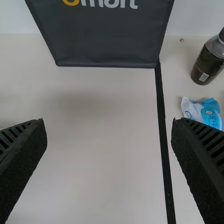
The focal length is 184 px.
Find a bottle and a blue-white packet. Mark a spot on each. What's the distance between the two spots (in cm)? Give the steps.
Bottle: at (210, 61), depth ~ 44.3 cm
Blue-white packet: at (204, 112), depth ~ 42.9 cm
Gap across the image ~ 12.7 cm
Depth gap = 44.3 - 42.9 = 1.4 cm
Straight-line distance = sqrt(gap across the image**2 + depth gap**2) = sqrt(12.7**2 + 1.4**2) = 12.8 cm
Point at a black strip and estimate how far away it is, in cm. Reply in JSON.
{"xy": [163, 126], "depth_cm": 47.0}
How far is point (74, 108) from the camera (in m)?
0.485
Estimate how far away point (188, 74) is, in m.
0.545
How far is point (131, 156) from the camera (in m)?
0.435
